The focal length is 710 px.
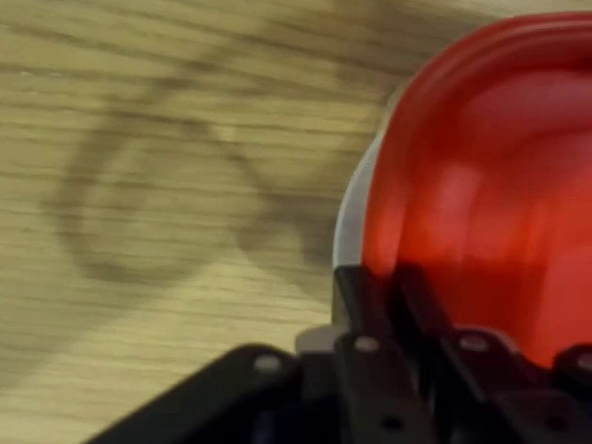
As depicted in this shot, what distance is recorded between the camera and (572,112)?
16.5cm

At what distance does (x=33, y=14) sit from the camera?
0.800 ft

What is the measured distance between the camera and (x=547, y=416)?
0.332 feet

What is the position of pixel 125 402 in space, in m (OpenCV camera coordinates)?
(-0.081, 0.086, 0.330)

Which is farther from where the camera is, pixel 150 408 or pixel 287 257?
pixel 287 257

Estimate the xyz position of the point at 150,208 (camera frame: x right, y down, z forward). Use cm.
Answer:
(-5.9, -0.5, 28.3)

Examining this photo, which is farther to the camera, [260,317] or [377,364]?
[260,317]

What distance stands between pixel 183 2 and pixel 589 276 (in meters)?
0.157

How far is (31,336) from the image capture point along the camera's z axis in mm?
308

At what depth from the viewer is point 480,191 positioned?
0.173m

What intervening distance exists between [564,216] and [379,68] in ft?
0.352

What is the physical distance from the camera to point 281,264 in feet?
0.987

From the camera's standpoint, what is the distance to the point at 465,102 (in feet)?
0.524

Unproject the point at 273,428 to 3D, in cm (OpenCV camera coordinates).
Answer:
(-0.4, 3.5, 11.8)

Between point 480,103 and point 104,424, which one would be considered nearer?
point 480,103

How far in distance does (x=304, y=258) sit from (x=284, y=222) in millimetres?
19

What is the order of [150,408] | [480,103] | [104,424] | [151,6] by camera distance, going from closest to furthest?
[150,408], [480,103], [151,6], [104,424]

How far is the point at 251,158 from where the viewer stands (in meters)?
0.277

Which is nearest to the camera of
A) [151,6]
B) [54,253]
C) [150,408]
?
[150,408]

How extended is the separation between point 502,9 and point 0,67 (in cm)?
18.0

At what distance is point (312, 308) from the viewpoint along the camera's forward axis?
31.3cm

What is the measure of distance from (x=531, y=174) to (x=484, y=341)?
5.8 cm

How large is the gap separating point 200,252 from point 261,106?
68mm
